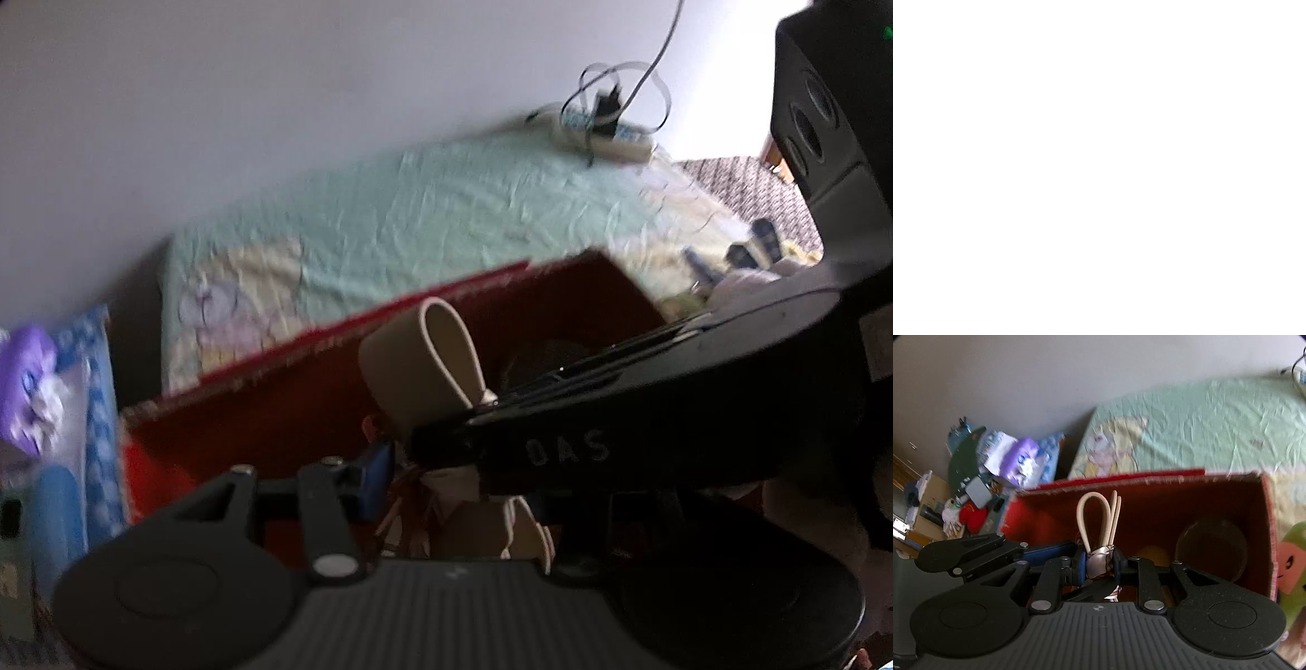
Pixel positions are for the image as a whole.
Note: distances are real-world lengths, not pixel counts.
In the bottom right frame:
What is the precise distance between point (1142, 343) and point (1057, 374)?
0.764 ft

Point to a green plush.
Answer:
(1293,553)

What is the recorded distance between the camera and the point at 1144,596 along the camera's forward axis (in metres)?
0.060

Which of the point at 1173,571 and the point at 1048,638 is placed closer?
the point at 1048,638

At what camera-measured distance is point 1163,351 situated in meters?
0.315

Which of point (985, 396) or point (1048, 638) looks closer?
point (1048, 638)

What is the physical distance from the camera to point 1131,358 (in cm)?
34.9

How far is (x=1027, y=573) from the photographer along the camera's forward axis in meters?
0.078

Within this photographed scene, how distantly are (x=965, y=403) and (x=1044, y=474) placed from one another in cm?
48.0

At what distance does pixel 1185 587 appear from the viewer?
6.3 centimetres

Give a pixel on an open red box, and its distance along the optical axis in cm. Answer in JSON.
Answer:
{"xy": [1125, 481], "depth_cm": 15.9}

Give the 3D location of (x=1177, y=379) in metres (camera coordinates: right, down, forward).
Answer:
(0.185, -0.293, 0.370)

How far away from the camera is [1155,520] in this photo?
8.28 inches

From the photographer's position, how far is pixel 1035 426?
1.962 ft

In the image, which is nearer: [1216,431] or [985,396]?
[1216,431]

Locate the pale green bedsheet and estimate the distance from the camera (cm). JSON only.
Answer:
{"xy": [1215, 425], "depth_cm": 28.5}

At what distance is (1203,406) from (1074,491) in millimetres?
324

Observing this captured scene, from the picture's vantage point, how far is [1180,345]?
29.0cm

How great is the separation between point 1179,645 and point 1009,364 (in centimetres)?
61.9

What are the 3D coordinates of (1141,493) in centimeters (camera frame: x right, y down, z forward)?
(3.6, -0.7, 16.6)
